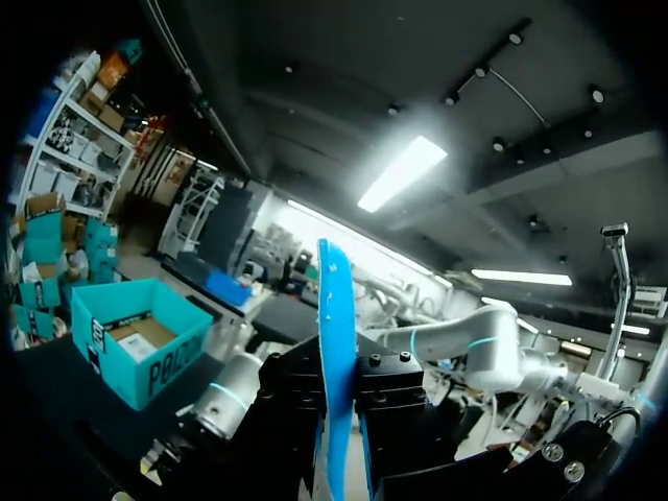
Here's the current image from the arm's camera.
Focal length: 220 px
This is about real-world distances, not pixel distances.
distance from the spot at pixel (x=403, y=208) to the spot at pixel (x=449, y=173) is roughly five feet
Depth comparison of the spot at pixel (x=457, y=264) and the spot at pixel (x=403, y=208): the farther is the spot at pixel (x=457, y=264).
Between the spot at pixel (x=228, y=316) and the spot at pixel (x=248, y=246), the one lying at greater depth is the spot at pixel (x=248, y=246).
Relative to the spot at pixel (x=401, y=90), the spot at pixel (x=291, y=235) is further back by ten feet.
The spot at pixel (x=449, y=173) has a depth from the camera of eight feet.
